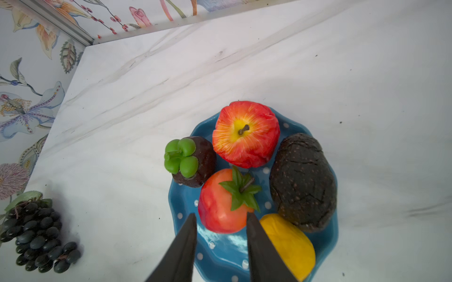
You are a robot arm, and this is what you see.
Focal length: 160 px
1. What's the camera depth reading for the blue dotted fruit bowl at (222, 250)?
188 millimeters
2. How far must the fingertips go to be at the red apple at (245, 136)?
72 millimeters
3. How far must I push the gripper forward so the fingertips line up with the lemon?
17 millimeters
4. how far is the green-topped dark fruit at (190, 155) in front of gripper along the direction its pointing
84 millimeters
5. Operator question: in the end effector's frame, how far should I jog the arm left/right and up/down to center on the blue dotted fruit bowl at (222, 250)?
1 millimeter right, 110 millimeters down
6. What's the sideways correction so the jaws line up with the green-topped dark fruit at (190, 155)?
34 millimeters left
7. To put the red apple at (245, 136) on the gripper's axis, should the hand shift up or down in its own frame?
up
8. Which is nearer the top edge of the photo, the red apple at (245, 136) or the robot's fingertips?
the red apple at (245, 136)
